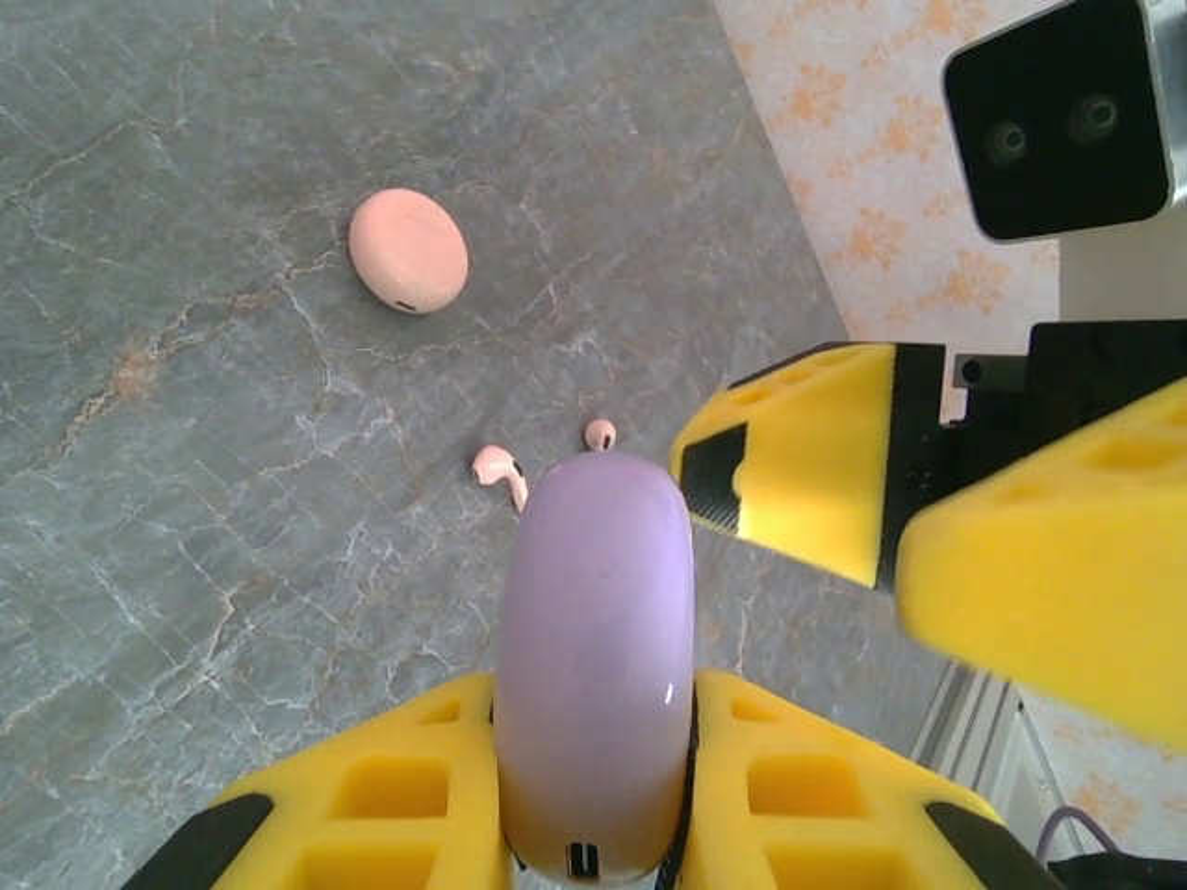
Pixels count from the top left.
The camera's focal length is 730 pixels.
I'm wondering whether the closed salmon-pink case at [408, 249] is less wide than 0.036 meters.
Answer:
no
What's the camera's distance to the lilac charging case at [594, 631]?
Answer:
Roughly 0.066 meters.
